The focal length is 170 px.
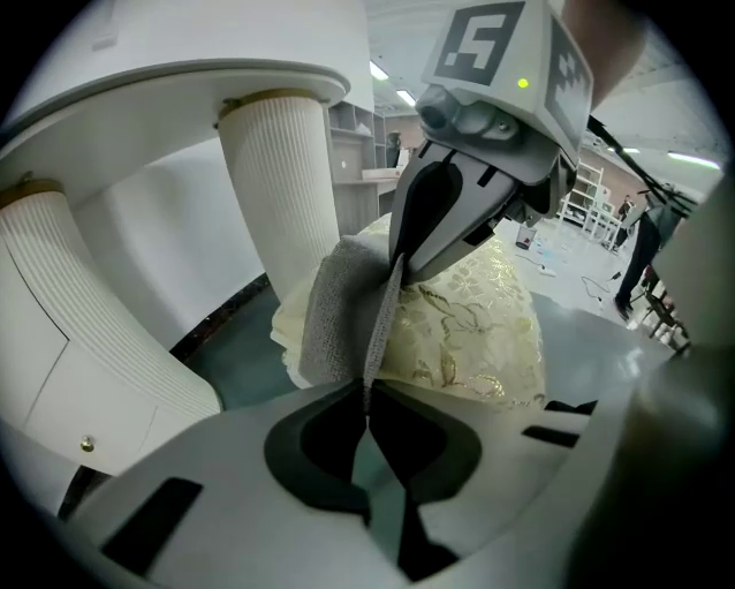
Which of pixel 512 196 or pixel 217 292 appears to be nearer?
pixel 512 196

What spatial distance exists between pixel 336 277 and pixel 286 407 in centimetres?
9.5

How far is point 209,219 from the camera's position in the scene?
53.6 centimetres

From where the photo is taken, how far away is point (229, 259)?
0.678 metres

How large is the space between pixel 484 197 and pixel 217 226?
35.12 inches

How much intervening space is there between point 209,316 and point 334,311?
87.1 cm

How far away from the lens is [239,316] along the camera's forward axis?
74.6 cm

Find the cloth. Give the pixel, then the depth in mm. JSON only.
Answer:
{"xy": [339, 306], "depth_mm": 129}

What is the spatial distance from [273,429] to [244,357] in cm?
73.2

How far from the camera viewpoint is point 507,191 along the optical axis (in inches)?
2.83

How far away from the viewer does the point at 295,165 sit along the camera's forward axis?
342mm

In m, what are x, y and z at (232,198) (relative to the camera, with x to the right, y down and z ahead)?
(-0.594, -0.423, 0.596)

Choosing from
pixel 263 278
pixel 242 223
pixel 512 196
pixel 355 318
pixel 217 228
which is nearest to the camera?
pixel 512 196

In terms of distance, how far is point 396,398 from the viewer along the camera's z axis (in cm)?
7.9

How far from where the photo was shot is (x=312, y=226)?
1.539 ft

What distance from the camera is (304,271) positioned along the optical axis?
52.0 cm

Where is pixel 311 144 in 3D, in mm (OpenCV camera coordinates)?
(-137, -370, 341)

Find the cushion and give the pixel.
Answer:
(477, 329)

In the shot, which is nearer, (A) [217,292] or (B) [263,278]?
(A) [217,292]
